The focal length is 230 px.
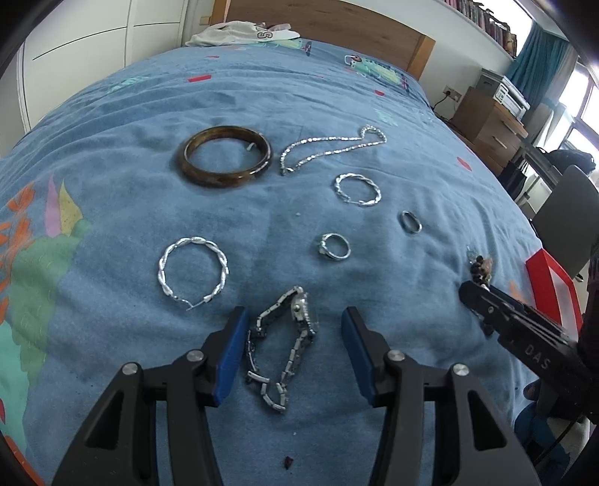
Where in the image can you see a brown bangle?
(226,155)

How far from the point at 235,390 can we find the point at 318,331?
4.9 centimetres

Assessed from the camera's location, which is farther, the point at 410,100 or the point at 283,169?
the point at 410,100

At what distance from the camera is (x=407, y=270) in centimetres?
13.9

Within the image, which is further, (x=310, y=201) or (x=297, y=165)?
(x=297, y=165)

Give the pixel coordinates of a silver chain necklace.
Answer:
(333, 148)

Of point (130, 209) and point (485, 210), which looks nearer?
point (130, 209)

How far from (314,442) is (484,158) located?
1975mm

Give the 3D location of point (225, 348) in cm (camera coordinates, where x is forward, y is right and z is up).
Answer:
(7.9, -2.7, -3.7)

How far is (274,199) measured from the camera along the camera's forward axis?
15.1 cm

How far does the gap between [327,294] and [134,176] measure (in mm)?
159

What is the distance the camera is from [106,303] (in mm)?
87

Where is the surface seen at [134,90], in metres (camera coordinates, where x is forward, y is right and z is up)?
(0.231, -0.261, 0.260)

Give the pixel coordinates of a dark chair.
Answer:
(565,221)

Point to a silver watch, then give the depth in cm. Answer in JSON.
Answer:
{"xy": [286, 345], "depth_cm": 10.3}

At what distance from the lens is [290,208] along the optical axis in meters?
0.150

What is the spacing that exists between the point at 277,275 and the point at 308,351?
0.043 meters

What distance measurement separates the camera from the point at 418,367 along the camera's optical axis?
0.066 metres

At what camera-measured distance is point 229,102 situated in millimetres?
228

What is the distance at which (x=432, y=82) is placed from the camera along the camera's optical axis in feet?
3.780

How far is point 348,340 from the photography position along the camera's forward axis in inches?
3.88
